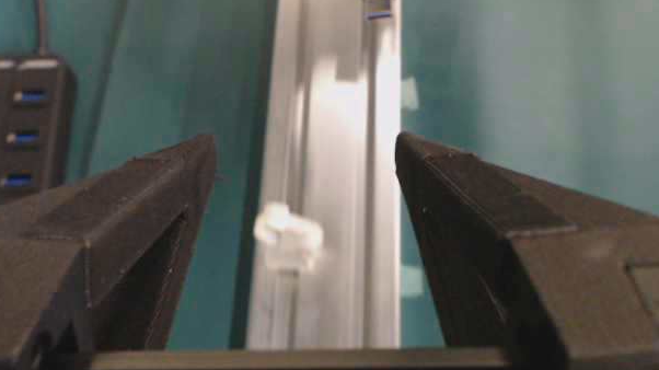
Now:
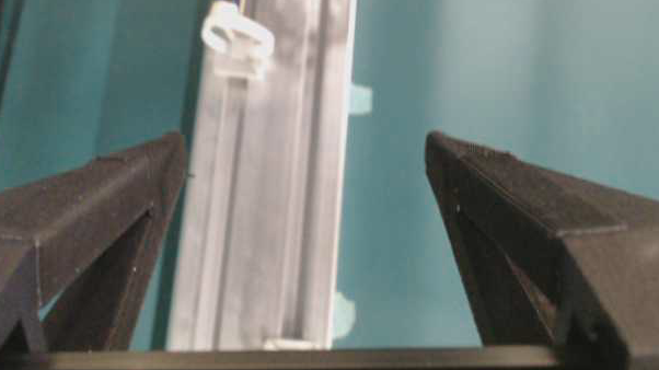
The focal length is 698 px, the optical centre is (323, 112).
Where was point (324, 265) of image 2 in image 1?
out of view
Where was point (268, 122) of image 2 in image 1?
[321, 308]
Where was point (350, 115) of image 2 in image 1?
[401, 295]
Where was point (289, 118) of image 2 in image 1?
[341, 304]
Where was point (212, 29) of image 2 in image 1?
[265, 225]
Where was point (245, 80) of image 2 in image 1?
[296, 267]
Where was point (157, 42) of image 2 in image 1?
[209, 229]
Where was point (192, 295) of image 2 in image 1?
out of view
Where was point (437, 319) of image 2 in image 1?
out of view
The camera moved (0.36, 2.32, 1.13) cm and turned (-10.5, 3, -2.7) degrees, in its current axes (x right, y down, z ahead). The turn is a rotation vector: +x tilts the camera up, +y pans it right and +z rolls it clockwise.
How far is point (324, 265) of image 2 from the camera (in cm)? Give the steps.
In image 1: out of view, so can't triangulate
Depth by eye ≈ 27.3 cm
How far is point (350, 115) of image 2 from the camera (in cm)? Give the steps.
In image 1: (401, 295)
Lens distortion: small
With the camera's turn undone = (401, 295) rotated by (10.5, -3, 2.7) degrees = (357, 165)
Parallax in y = 165 - 115 = 50 px
Pixels from centre = 165 - 112 = 53 px
Depth = (focal length · move down - pixels from centre · move ahead) / parallax = (698 · 2.32 - 53 · 1.13) / 50 = (1619.36 - 59.89) / 50 = 1559.47 / 50 = 31.2 cm
